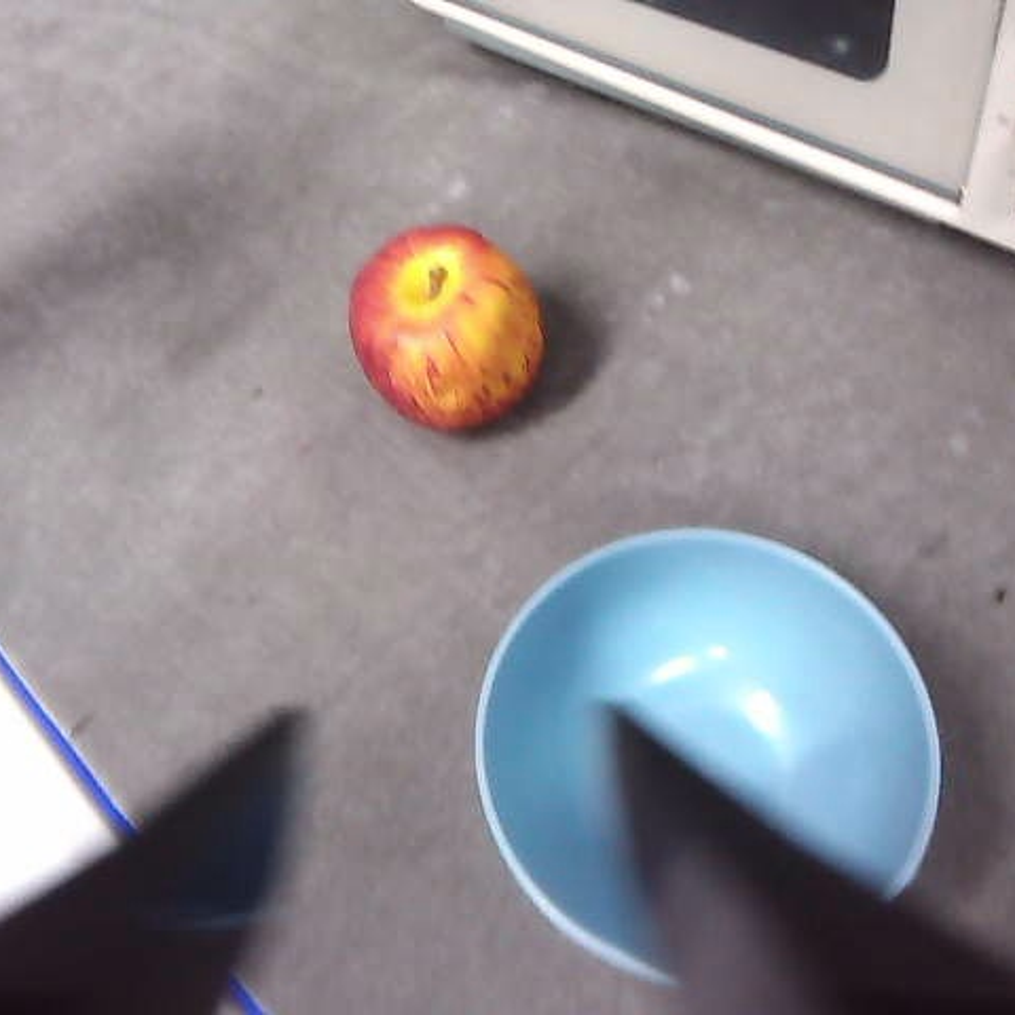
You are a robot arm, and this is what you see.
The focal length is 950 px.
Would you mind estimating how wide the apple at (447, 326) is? I'd put it at 7.8cm.
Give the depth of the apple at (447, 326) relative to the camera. It's roughly 34.3cm from the lens.
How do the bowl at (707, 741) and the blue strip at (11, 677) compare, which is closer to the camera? Looks like the bowl.
